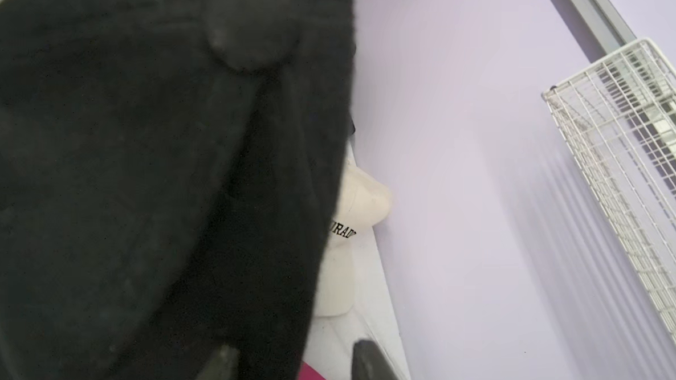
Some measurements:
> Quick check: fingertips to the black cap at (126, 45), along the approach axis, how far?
Looks like 1.4 centimetres.
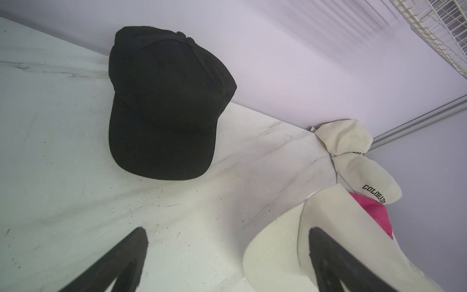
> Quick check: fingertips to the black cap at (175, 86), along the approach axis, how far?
Looks like 19.0 centimetres.
